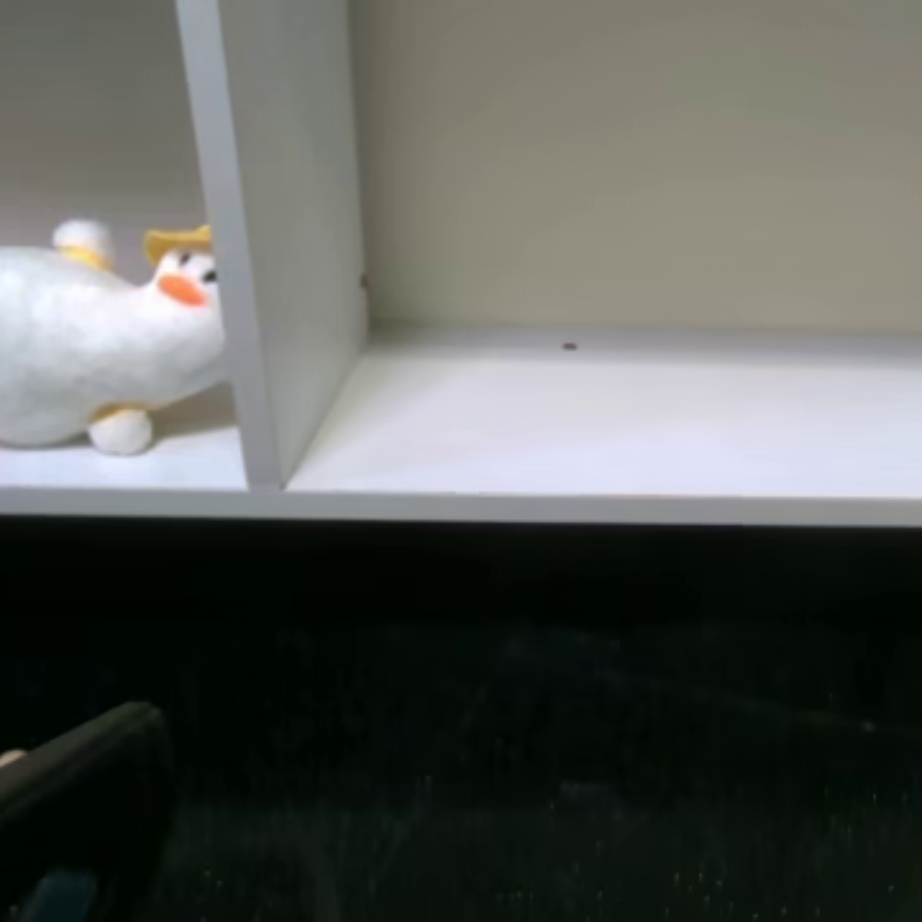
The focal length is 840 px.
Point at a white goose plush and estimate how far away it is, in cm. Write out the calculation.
Position in the image: (70, 347)
Endpoints: (8, 444), (12, 250)
Span in the image = sqrt((12 - 8)**2 + (444 - 250)**2) = 194 px
Real span ~ 7.7 cm
Distance = focal length * real span / span in the image = 840 * 7.7 / 194 = 33.3 cm
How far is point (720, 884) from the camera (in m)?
0.275
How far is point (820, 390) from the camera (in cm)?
41.2
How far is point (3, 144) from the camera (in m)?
0.425
